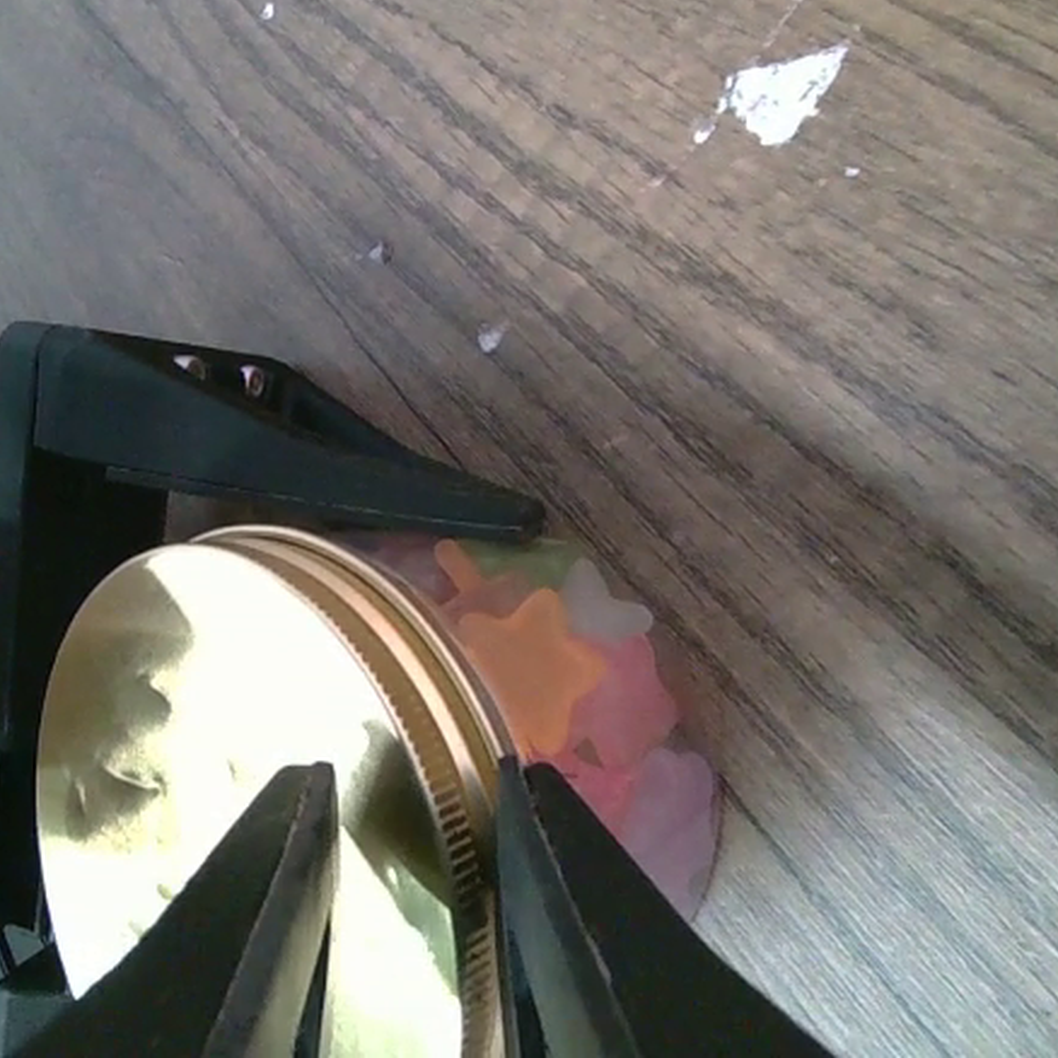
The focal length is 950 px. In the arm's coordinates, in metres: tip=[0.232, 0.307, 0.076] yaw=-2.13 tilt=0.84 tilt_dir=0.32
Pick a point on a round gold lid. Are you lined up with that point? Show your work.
Round gold lid: at (235, 658)
Going straight down, the gripper lands at: (582, 759)
Offset right in the image: about -0.026 m
Offset up in the image: about 0.013 m
Image right, in the arm's axes = (cos(yaw), sin(yaw)) = (cos(-2.13), sin(-2.13)) = (-0.531, -0.848)
Image up, in the arm's axes = (-sin(yaw), cos(yaw)) = (0.848, -0.531)
Move = offset right * image right + offset up * image up = -0.026 * (-0.531, -0.848) + 0.013 * (0.848, -0.531) = (0.025, 0.015) m
Goal = tip + move = (0.232, 0.307) + (0.025, 0.015) = (0.257, 0.322) m
Distance to move = sqrt(0.025^2 + 0.015^2) = 0.029 m
Lined up (within 0.02 m)? 0.029 >= 0.02, so no
